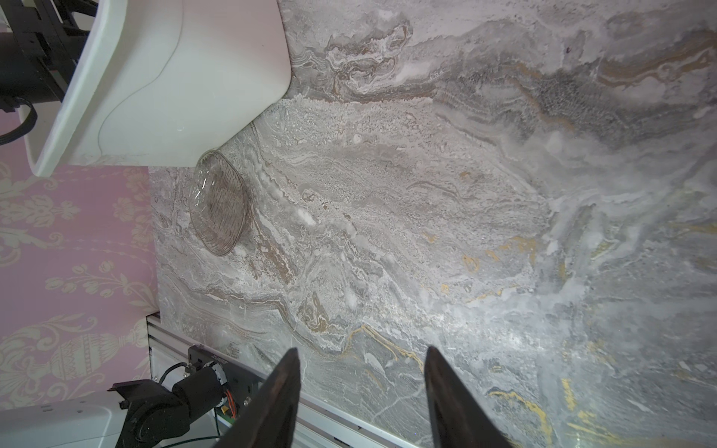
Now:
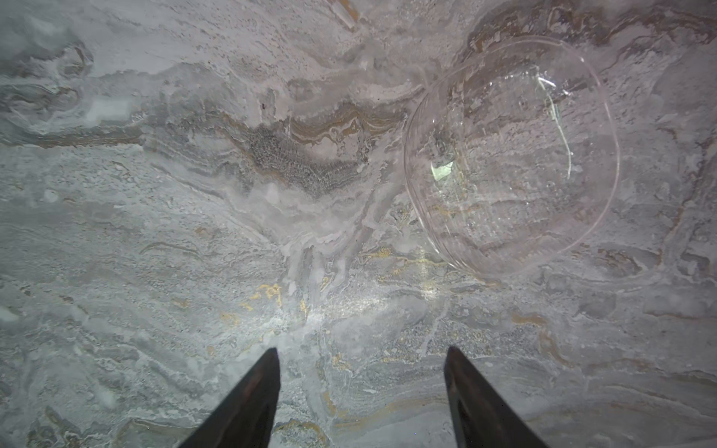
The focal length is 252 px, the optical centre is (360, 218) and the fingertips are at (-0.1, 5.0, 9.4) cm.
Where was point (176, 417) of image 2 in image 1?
[398, 337]
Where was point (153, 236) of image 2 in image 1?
[421, 175]
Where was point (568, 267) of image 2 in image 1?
out of view
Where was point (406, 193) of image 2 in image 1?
out of view
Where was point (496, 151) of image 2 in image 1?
out of view
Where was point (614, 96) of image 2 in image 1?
out of view
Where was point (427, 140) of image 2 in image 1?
out of view
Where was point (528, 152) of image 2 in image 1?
out of view
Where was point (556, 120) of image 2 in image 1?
out of view
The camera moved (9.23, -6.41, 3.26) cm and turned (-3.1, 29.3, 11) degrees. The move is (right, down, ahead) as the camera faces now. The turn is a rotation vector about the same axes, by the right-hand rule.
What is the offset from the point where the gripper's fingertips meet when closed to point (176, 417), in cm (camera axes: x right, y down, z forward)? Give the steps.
Same point in image 1: (398, 337)
Lens distortion: small
Corrected for the turn = (398, 337) rotated by (3.1, -29.3, -11) degrees = (288, 327)
Shift in x = 288 - 176 = 112 px
Pixels from centre = 288 - 360 = -72 px
Depth = (focal length · move right - pixels from centre · move ahead) / shift = (252 · 9.23 - (-72) · 3.26) / 112 = (2325.96 - (-234.72)) / 112 = 2560.68 / 112 = 22.9 cm
Right of the camera ≈ -16.7 cm
Down from the camera ≈ 17.0 cm
Offset = (right, down, depth) - fingertips = (-16.7, 17.0, 22.9) - (-0.1, 5.0, 9.4) = (-16.6, 12.0, 13.5) cm
Would the fingertips close on that exact spot? no
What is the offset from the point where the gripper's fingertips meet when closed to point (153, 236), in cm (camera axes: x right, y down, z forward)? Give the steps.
Same point in image 1: (421, 175)
Lens distortion: small
Corrected for the turn = (421, 175) rotated by (3.1, -29.3, -11) degrees = (279, 161)
Shift in x = 279 - 153 = 126 px
Pixels from centre = 279 - 360 = -81 px
Depth = (focal length · move right - pixels from centre · move ahead) / shift = (252 · 9.23 - (-81) · 3.26) / 126 = (2325.96 - (-264.06)) / 126 = 2590.02 / 126 = 20.6 cm
Right of the camera = (x - centre x) · depth / focal length = (153 - 360) · 20.6 / 252 = -16.9 cm
Down from the camera = (y - centre y) · depth / focal length = (236 - 218) · 20.6 / 252 = 1.5 cm
Offset = (right, down, depth) - fingertips = (-16.9, 1.5, 20.6) - (-0.1, 5.0, 9.4) = (-16.8, -3.5, 11.2) cm
Would the fingertips close on that exact spot? no
